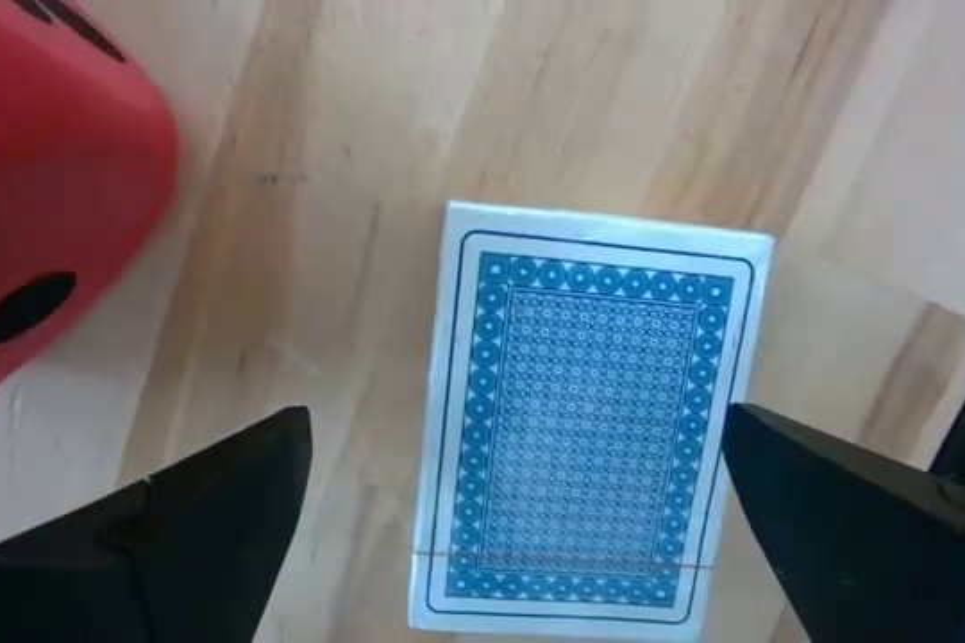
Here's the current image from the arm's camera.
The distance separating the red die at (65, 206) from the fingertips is 3.3 inches.
